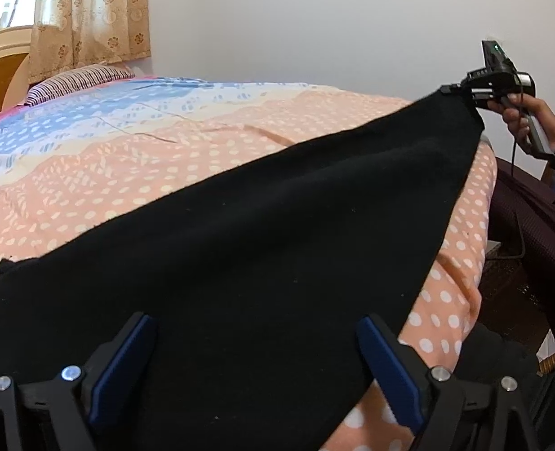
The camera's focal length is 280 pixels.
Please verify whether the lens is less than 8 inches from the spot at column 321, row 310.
yes

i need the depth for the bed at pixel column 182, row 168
about 9.3 inches

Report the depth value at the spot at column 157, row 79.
about 38.2 inches

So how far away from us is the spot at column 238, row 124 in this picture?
about 13.7 inches

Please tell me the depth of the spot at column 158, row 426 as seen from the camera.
about 2.9 inches

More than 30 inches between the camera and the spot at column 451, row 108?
no

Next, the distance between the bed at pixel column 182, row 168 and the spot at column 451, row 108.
about 16.7 inches

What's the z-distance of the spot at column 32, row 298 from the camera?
about 3.5 inches

